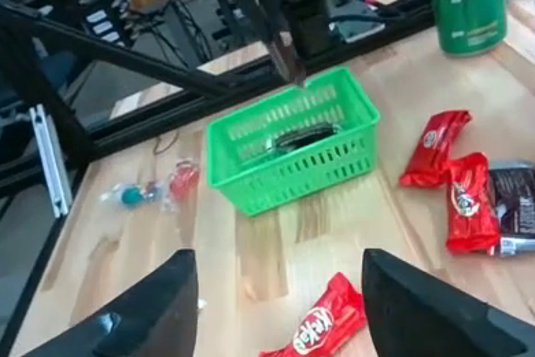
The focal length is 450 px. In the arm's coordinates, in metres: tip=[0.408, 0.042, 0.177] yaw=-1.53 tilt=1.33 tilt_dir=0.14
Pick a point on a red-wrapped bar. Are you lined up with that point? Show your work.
Red-wrapped bar: pixel (313, 338)
Going straight down, the gripper lands: below the image
Offset right in the image ≈ -0.033 m
Offset up in the image ≈ 0.095 m
Image right, in the arm's axes = (cos(yaw), sin(yaw)) = (cos(-1.53), sin(-1.53)) = (0.041, -0.999)
Image up, in the arm's axes = (-sin(yaw), cos(yaw)) = (0.999, 0.041)
Move = offset right × image right + offset up × image up = -0.033 × (0.041, -0.999) + 0.095 × (0.999, 0.041) = (0.094, 0.037) m
Target = tip + move = (0.408, 0.042) + (0.094, 0.037) = (0.502, 0.079) m
Distance to move = √(0.094² + 0.037²) = 0.101 m
Lined up (within 0.02 m)? 0.101 ≥ 0.02, so no
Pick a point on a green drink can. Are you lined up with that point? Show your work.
Green drink can: pixel (471, 3)
Going straight down, the gripper lands: below the image
Offset right in the image ≈ 0.178 m
Offset up in the image ≈ 0.368 m
Image right, in the arm's axes = (cos(yaw), sin(yaw)) = (cos(-1.53), sin(-1.53)) = (0.041, -0.999)
Image up, in the arm's axes = (-sin(yaw), cos(yaw)) = (0.999, 0.041)
Move = offset right × image right + offset up × image up = 0.178 × (0.041, -0.999) + 0.368 × (0.999, 0.041) = (0.375, -0.163) m
Target = tip + move = (0.408, 0.042) + (0.375, -0.163) = (0.783, -0.121) m
Distance to move = √(0.375² + (-0.163)²) = 0.409 m
Lined up (within 0.02 m)? 0.409 ≥ 0.02, so no
